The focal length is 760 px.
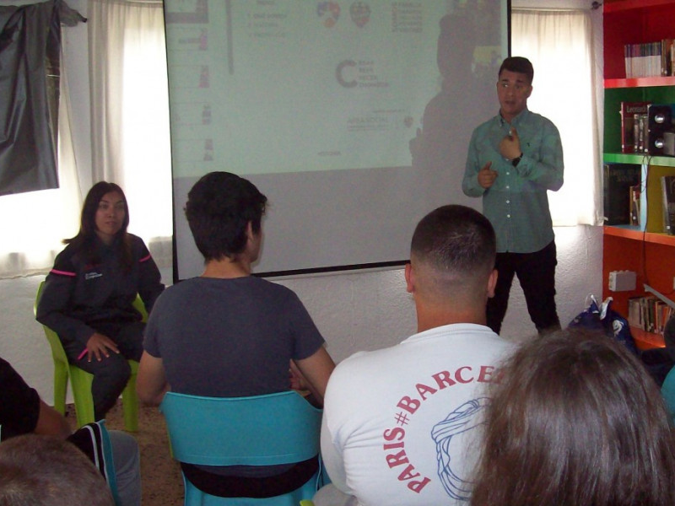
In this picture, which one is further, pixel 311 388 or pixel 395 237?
pixel 395 237

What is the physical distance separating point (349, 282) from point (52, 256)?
5.13 feet

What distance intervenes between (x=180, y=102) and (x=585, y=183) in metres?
2.48

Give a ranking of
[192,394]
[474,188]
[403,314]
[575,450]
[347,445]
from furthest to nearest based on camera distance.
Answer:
1. [403,314]
2. [474,188]
3. [192,394]
4. [347,445]
5. [575,450]

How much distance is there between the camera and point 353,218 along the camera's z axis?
4.07m

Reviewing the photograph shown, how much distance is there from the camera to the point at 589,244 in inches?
188

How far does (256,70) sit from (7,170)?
128cm

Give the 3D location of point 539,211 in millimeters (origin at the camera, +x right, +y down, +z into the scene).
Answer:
(953, -197, 3581)

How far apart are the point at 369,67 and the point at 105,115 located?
1.37 m

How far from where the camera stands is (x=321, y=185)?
4000mm

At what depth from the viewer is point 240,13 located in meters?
3.74

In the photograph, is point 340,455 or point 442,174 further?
point 442,174

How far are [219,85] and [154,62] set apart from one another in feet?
1.17

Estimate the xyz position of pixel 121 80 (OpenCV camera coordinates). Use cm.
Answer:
(-106, -85, 374)

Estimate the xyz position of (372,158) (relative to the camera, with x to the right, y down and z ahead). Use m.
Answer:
(0.19, -0.50, 4.06)

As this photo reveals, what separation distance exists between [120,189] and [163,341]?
4.95ft

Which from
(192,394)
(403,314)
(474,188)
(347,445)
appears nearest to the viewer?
(347,445)

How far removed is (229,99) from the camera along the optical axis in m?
3.78

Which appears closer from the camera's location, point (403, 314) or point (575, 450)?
point (575, 450)

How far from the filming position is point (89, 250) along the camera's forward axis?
317 cm

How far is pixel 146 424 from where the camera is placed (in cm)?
363

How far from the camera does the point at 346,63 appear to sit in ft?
13.0

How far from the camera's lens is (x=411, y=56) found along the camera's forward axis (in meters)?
4.05
